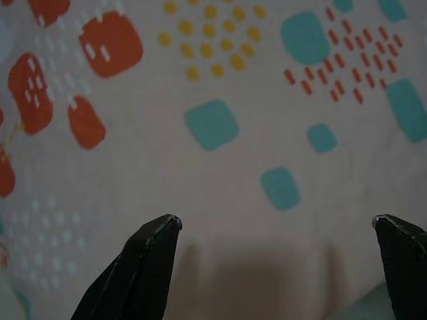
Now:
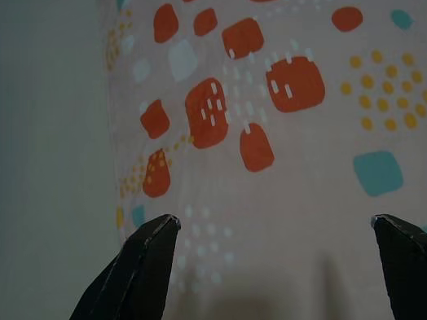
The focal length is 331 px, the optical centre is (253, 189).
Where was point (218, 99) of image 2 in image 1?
[37, 76]
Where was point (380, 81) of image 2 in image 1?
[200, 25]
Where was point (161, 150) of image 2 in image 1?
[1, 144]
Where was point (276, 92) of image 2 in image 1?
[93, 56]
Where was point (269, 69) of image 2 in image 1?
[81, 32]
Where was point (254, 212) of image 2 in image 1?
[97, 190]
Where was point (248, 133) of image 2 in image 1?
[75, 108]
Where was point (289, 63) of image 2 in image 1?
[100, 21]
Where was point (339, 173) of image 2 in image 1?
[172, 133]
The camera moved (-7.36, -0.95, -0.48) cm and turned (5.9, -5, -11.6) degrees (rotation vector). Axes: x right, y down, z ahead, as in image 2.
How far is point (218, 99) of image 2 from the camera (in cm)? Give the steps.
Match in image 1: (37, 76)
Lens distortion: small
With the camera's turn undone = (37, 76) rotated by (-5.9, 5, 11.6) degrees = (103, 82)
Disparity in x = 103 − 218 = -115 px
Pixels from centre = 103 − 253 = -150 px
Depth = (focal length × move right − pixels from centre × move ahead) / disparity = (331 × (-7.36) − (-150) × (-0.48)) / (-115) = (-2436.16 − 72) / (-115) = -2508.16 / (-115) = 21.8 cm
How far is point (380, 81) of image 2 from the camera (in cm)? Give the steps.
Match in image 1: (200, 25)
Lens distortion: small
With the camera's turn undone = (200, 25) rotated by (-5.9, 5, 11.6) degrees = (260, 62)
Disparity in x = 260 − 380 = -120 px
Pixels from centre = 260 − 253 = 7 px
Depth = (focal length × move right − pixels from centre × move ahead) / disparity = (331 × (-7.36) − 7 × (-0.48)) / (-120) = (-2436.16 − (-3.36)) / (-120) = -2432.8 / (-120) = 20.3 cm
